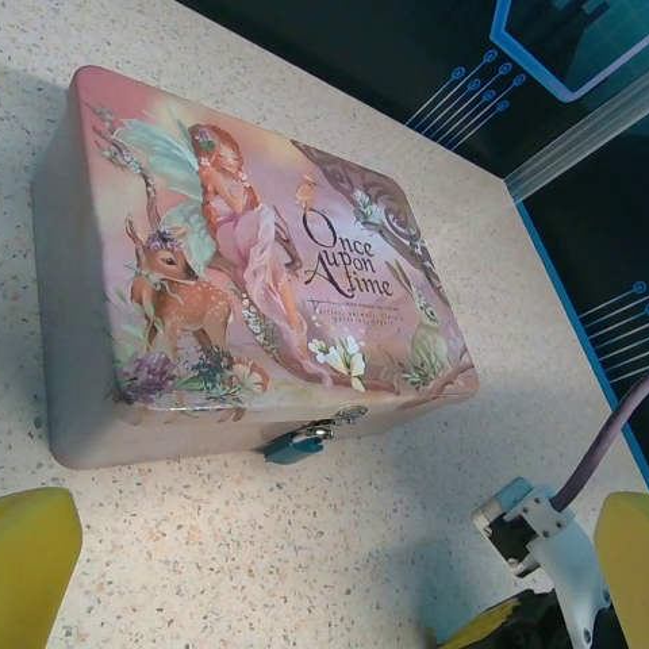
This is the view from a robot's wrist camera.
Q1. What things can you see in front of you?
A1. I can see an illustrated box with a small padlock, a speckled surface, yellow gripper fingers, and a white and black device with a cable.

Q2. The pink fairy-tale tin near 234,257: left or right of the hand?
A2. left

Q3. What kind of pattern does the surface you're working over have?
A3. Small scattered speckles

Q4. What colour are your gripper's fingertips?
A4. Yellow

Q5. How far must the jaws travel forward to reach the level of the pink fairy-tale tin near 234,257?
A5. ~17.2 cm

